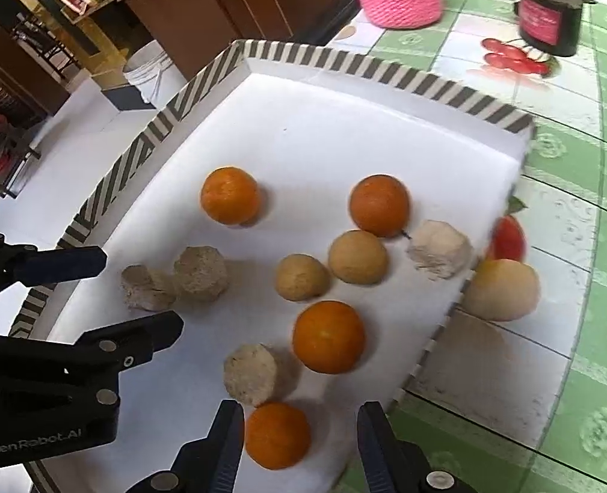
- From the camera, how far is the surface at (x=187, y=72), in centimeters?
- About 144.7 cm.
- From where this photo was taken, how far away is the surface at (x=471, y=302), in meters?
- About 0.164 m.
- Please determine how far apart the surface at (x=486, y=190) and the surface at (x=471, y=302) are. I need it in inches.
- About 2.6 in.
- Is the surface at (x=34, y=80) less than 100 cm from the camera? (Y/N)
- N.
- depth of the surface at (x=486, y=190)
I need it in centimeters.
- About 18.7 cm.
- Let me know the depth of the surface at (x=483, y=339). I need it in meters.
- About 0.154 m.
